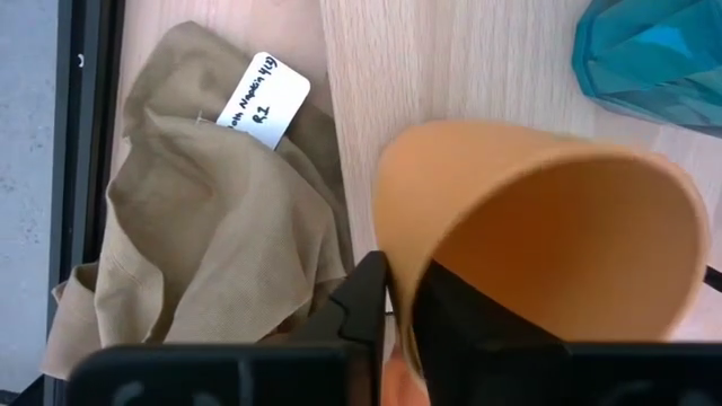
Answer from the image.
If the camera-carrying gripper advances 6 centimetres, do the fingertips stop short of the point even with the tan cloth near [223, 261]?
=> No
As pictured, are the gripper fingers to the right or the left of the teal tumbler near [648, 43]?
=> left
Taking the orange cup near [598, 254] as the reference point, is the tan cloth near [223, 261] to the right or to the left in the picture?
=> left
which vertical way in the frame should the gripper move to stay clear of the teal tumbler near [648, 43]?
=> down
